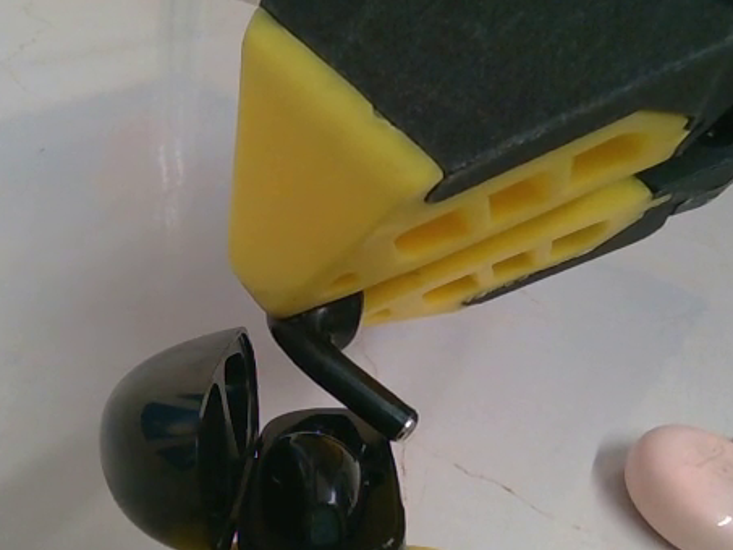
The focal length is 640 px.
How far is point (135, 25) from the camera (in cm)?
50.8
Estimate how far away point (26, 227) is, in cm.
25.9
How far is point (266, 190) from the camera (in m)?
0.088
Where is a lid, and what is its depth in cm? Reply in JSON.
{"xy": [180, 418], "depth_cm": 7.6}
